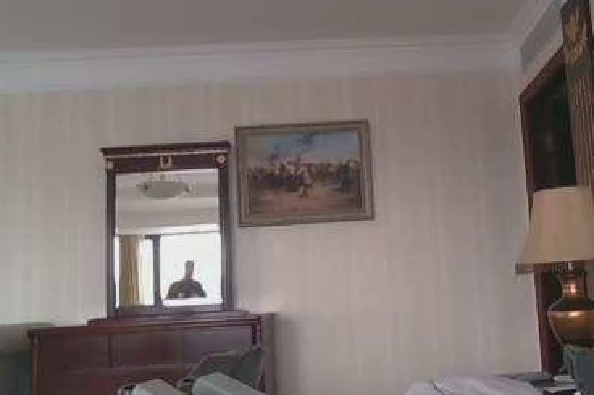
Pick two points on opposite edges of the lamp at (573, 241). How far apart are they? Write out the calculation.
True size ≈ 57.7 cm
Edges: (553, 330), (586, 187)
Size in the image = sqrt((586 - 553)^2 + (330 - 187)^2) = 147 px
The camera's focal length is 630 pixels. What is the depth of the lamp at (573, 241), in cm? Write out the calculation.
Distance from the camera = focal length * true size / size in the image = 630 * 57.7 / 147 = 247.3 cm
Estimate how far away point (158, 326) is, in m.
3.17
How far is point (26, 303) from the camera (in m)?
3.61
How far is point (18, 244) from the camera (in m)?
3.65
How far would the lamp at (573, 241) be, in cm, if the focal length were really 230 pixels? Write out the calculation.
Distance from the camera = focal length * true size / size in the image = 230 * 57.7 / 147 = 90.3 cm
